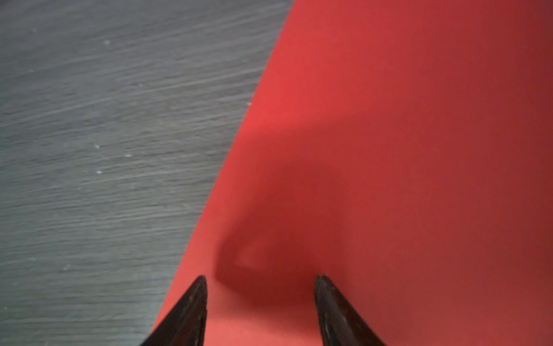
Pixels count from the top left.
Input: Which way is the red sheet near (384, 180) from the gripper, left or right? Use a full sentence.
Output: In this image, the red sheet near (384, 180) sits on the gripper's right.
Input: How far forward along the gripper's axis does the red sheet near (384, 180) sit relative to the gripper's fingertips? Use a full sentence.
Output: For the fingertips to be even with the red sheet near (384, 180), the arm must advance 0.02 m.
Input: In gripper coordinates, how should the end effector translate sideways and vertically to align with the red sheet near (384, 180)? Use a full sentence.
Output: In the tool frame, pointing the fingers straight at the red sheet near (384, 180) calls for a shift of 0.06 m to the right and 0.04 m up.
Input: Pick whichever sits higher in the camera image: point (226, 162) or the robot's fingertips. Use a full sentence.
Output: Point (226, 162) is higher in the camera image.
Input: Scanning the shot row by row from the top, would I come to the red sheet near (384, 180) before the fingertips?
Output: Yes.
